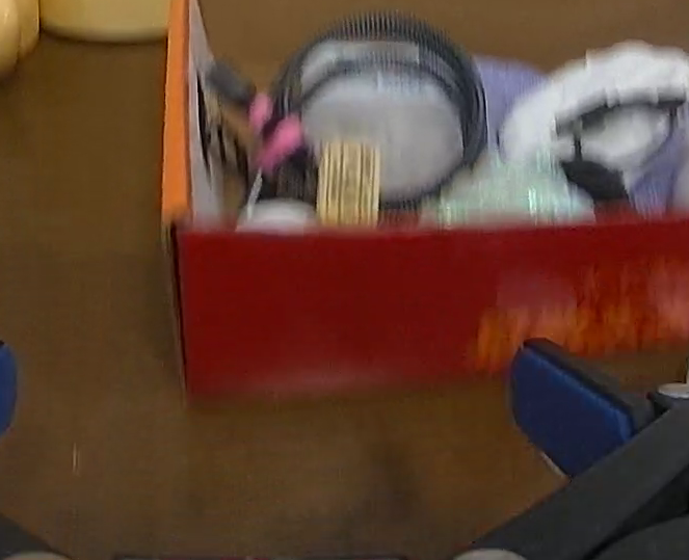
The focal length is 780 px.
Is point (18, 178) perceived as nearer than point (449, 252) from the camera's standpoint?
No

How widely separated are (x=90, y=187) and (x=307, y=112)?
102 mm

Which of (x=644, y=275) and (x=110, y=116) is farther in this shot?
(x=110, y=116)

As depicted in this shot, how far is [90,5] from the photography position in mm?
432

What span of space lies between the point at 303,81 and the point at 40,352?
0.497 ft

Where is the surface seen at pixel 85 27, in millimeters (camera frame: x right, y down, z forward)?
(-159, -153, 441)

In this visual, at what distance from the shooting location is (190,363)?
22.5 centimetres

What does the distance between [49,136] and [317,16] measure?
153 millimetres

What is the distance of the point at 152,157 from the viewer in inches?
13.74

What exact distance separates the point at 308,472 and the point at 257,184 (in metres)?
0.123

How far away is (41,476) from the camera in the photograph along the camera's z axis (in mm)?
213

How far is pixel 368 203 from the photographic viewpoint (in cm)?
27.7

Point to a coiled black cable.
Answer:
(394, 84)

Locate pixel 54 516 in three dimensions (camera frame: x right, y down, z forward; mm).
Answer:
(-80, 70, 203)

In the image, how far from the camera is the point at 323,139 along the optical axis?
0.304 meters

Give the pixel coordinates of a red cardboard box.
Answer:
(478,294)

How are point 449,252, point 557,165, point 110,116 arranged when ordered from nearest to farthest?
point 449,252
point 557,165
point 110,116

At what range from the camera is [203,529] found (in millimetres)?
207

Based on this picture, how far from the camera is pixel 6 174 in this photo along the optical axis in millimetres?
330
